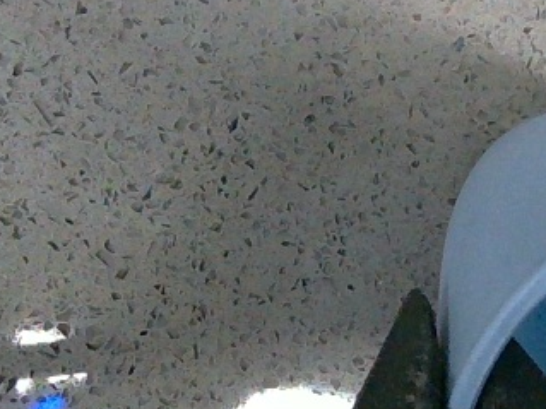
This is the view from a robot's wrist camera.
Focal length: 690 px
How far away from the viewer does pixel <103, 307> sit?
roughly 16.2 centimetres
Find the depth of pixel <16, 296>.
roughly 15.9 centimetres
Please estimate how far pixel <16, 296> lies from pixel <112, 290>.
roughly 2.0 centimetres
